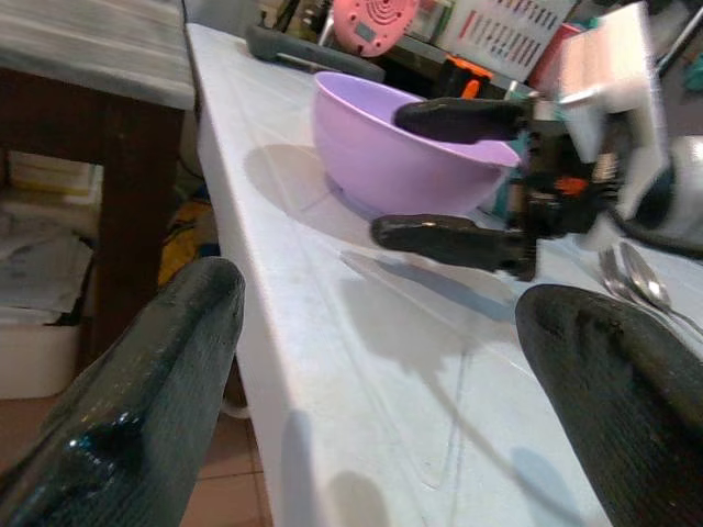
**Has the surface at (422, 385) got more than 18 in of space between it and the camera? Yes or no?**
no

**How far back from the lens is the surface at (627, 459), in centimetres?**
6.7

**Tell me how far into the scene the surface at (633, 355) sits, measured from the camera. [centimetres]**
6.8

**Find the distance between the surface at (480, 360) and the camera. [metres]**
0.218

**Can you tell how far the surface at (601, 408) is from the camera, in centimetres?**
7.2

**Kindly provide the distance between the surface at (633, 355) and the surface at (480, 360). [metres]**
0.155

